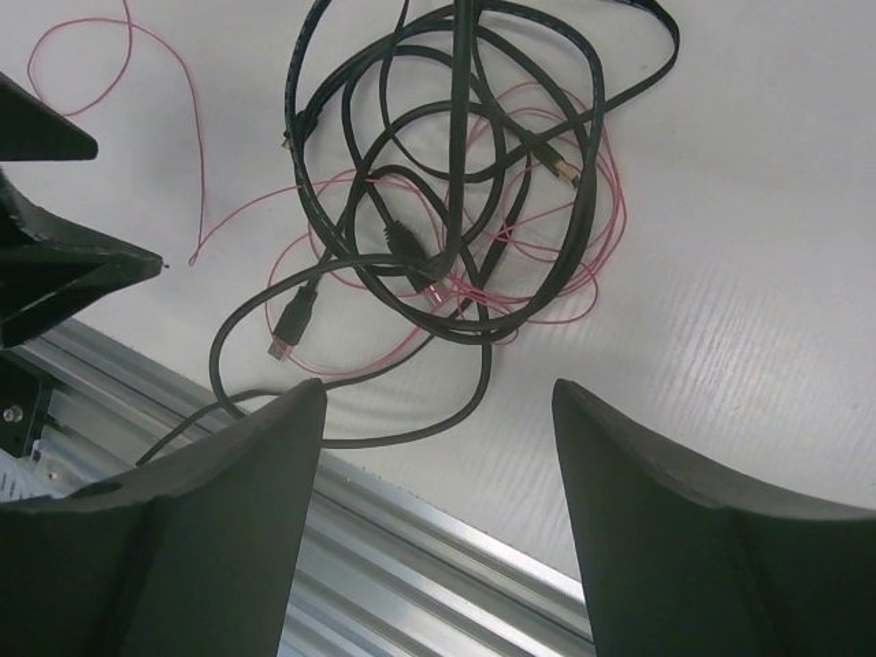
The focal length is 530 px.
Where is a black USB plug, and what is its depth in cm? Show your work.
Location: (296, 315)
Opposite edges: (275, 358), (309, 289)
Span in the image = √((309 - 275)² + (358 - 289)²) = 77 px
True span ≈ 4.9 cm
Distance = focal length × true span / span in the image = 530 × 4.9 / 77 = 33.7 cm
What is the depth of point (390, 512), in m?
0.315
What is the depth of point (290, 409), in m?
0.118
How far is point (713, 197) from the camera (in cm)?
26.2
